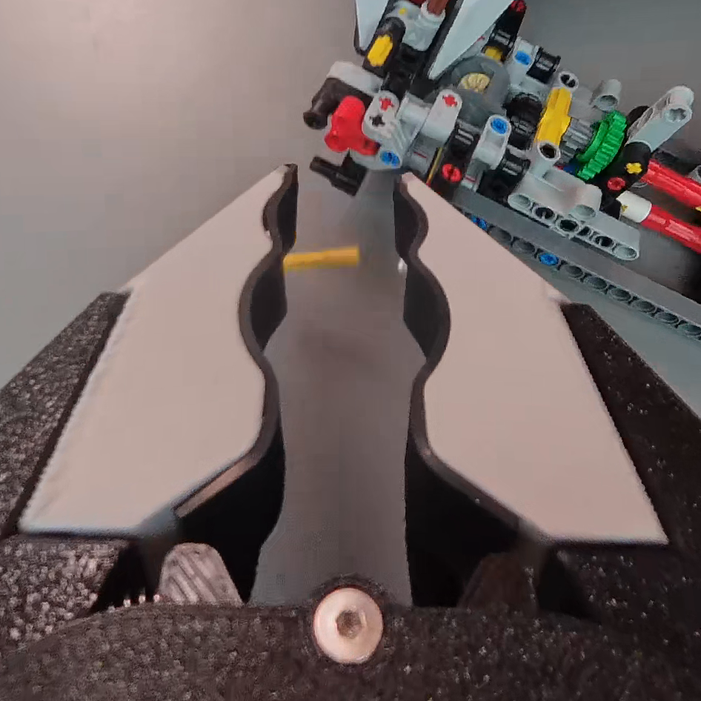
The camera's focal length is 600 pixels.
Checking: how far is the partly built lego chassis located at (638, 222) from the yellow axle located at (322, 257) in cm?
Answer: About 10.2 cm.
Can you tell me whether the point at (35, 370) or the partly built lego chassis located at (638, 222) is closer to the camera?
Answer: The point at (35, 370).
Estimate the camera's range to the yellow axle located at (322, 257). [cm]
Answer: About 18.2 cm.
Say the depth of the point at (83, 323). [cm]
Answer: About 9.0 cm.
